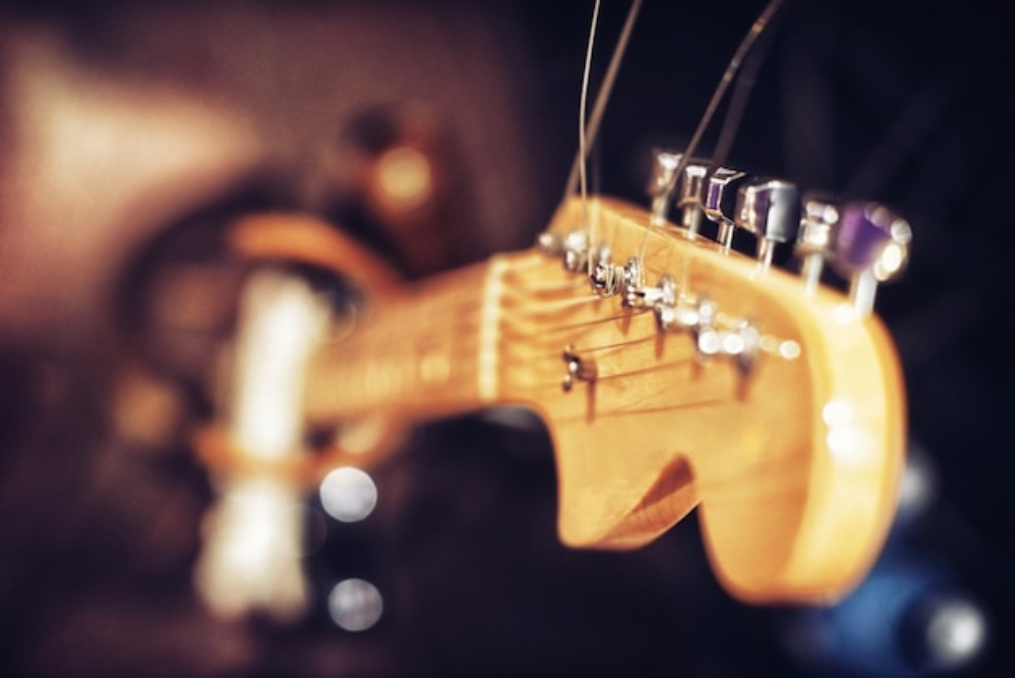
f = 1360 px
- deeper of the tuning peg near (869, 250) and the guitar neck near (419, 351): the guitar neck
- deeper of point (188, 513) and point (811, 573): point (188, 513)
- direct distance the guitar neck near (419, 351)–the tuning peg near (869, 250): 195 mm
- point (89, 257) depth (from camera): 686 mm
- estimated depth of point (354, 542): 621 mm
